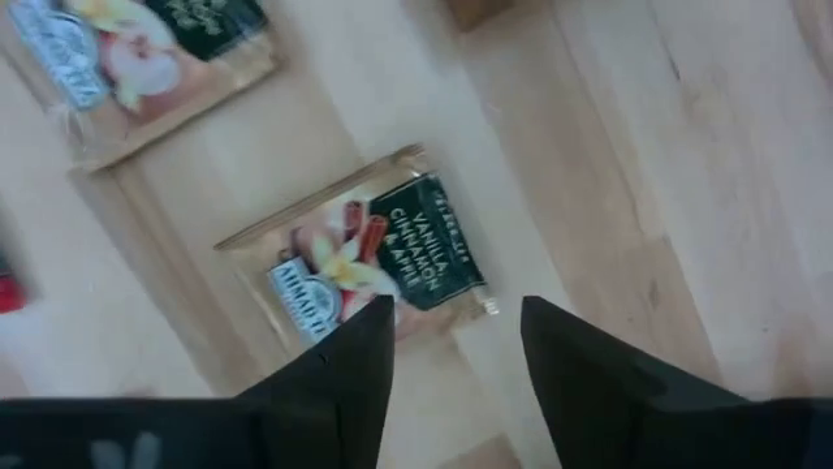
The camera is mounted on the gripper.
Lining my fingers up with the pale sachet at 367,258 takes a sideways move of 28 mm left.
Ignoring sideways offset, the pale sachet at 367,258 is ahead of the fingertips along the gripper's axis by 36 mm.
